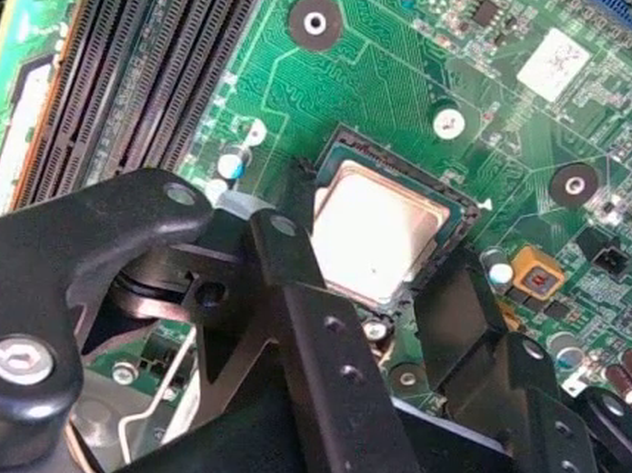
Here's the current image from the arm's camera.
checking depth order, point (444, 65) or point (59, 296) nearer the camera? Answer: Point (59, 296).
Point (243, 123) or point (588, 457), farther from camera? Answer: Point (243, 123).
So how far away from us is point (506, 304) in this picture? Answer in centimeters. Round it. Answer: 16 cm.
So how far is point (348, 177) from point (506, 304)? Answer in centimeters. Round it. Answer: 6 cm.
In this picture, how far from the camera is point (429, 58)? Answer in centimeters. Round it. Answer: 13 cm.
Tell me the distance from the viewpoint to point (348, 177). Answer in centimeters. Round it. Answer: 14 cm.
